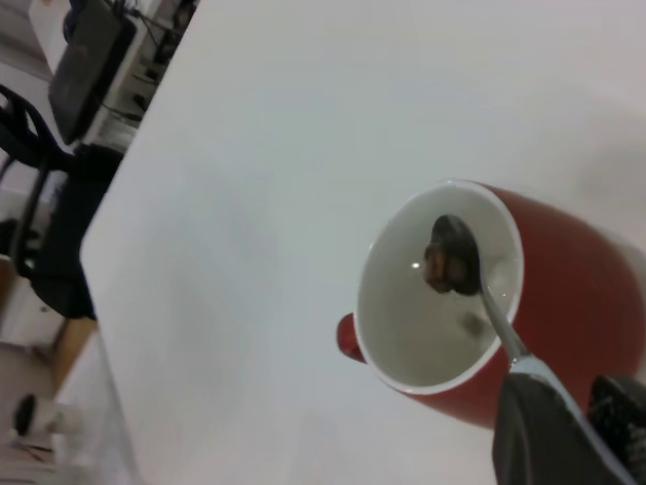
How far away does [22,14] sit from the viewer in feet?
7.90

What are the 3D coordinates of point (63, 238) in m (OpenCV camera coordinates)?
(-0.787, -0.011, 1.903)

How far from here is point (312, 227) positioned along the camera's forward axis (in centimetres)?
43.6

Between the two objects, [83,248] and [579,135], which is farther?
[83,248]

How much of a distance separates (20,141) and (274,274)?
1.70 metres

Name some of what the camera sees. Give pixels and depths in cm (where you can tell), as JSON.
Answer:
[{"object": "red cup", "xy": [571, 305], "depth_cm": 20.8}, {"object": "spoon bowl", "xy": [450, 258]}]

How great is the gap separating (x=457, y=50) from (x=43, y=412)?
24.38 inches

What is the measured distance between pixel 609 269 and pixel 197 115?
49.0 centimetres

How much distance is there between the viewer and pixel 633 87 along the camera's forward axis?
0.926 feet

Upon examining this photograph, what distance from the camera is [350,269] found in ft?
1.29

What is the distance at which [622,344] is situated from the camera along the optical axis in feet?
0.76

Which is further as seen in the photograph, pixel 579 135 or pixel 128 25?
pixel 128 25

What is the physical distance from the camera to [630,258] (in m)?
0.26

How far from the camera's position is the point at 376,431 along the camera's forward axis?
1.108 feet

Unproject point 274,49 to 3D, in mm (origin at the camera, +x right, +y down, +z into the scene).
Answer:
(-42, -170, 554)

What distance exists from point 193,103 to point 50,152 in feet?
4.71

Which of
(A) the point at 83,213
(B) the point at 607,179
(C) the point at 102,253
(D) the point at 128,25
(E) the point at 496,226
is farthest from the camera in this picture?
(A) the point at 83,213

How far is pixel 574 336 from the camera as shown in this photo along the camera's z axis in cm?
21.0
